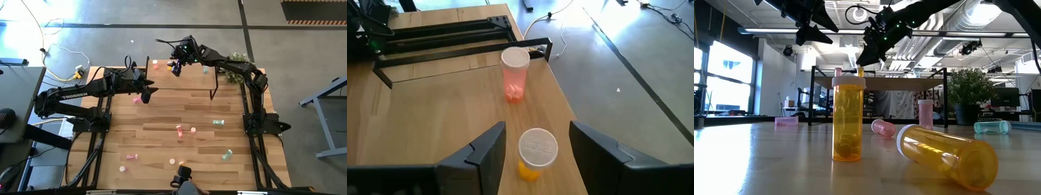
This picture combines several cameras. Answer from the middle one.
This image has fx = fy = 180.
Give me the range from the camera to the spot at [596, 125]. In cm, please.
Around 132.4 cm.
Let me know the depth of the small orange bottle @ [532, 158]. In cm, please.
It's about 11.0 cm away.
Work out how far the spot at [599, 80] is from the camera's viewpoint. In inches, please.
Roughly 62.0 in.
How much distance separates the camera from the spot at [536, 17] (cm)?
I'd estimate 205.0 cm.
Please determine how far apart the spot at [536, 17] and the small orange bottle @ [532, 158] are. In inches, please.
That's roughly 85.7 in.
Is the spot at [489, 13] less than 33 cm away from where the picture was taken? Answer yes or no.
no
